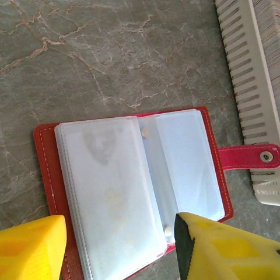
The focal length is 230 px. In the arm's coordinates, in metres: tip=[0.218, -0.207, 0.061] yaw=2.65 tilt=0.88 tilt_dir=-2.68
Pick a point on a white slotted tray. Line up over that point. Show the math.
White slotted tray: at (242, 70)
Going straight down, the gripper lands at: (78, 217)
Gap right in the picture ≈ 0.180 m
Gap up in the picture ≈ 0.139 m
Picture right, in the arm's axes = (cos(yaw), sin(yaw)) = (cos(2.65), sin(2.65)) = (-0.882, 0.472)
Picture up, in the arm's axes = (-sin(yaw), cos(yaw)) = (-0.472, -0.882)
Move = gap right × picture right + gap up × picture up = 0.180 × (-0.882, 0.472) + 0.139 × (-0.472, -0.882) = (-0.224, -0.038) m
Target = tip + move = (0.218, -0.207) + (-0.224, -0.038) = (-0.006, -0.245) m
Length of the move = √((-0.224)² + (-0.038)²) = 0.227 m
Lined up to begin with (within 0.02 m)? 0.227 ≥ 0.02, so no
